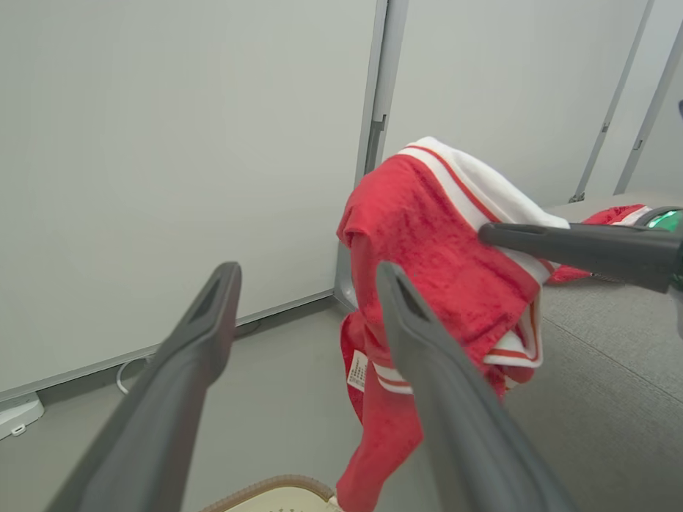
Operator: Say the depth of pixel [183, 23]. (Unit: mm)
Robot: 491 mm
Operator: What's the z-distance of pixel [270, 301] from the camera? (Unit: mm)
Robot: 828 mm
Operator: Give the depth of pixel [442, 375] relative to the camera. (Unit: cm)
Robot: 6.8 cm
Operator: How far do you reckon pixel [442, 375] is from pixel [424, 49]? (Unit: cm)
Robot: 84.3 cm
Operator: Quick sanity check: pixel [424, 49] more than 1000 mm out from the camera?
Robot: no
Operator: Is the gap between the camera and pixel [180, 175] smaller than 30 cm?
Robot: no
